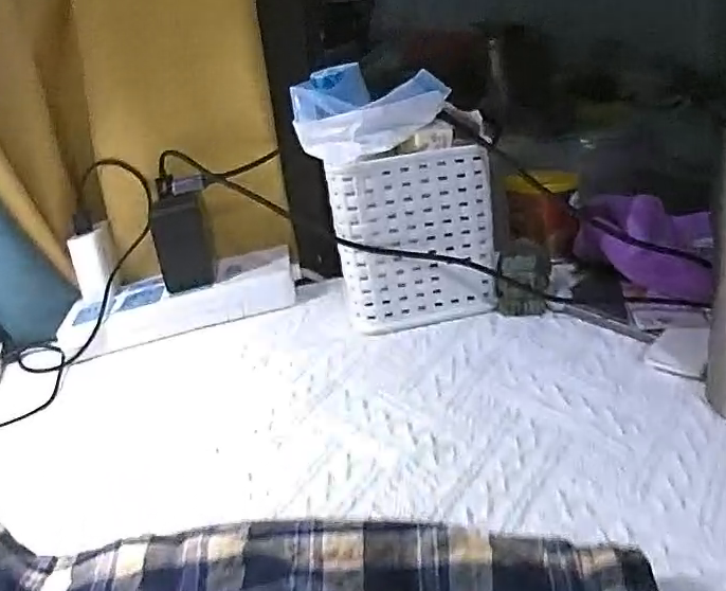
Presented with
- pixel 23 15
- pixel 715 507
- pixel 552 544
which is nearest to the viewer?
pixel 552 544

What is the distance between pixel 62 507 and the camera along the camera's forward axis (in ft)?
1.044

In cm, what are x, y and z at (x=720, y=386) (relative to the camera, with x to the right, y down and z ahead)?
(17.8, 3.9, 28.9)

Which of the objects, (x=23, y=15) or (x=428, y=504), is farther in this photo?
(x=23, y=15)

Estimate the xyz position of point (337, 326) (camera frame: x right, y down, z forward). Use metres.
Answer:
(-0.018, 0.021, 0.445)

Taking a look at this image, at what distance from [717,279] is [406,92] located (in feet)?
0.620

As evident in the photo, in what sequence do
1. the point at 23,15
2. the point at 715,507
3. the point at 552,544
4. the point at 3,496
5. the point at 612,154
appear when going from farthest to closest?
the point at 612,154 → the point at 23,15 → the point at 3,496 → the point at 715,507 → the point at 552,544

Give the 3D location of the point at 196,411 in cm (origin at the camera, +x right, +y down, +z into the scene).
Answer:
(-10.1, 6.5, 38.1)

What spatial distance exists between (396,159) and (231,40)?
0.522 ft

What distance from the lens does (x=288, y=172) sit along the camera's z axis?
19.35 inches

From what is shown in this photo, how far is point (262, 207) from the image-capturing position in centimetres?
50.4

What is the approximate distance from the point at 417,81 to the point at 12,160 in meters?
0.306

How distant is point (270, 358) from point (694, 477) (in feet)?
0.878

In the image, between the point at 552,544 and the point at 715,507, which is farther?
the point at 715,507

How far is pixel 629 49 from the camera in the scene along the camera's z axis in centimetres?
47.2

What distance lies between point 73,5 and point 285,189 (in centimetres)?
22.6

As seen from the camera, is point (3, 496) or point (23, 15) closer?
point (3, 496)

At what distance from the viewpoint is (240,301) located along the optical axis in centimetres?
48.0

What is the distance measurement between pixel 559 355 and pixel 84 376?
0.333 m

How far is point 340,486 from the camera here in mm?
297

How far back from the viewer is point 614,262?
400mm

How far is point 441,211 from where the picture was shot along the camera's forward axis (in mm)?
393

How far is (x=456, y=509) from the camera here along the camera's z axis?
0.268 m
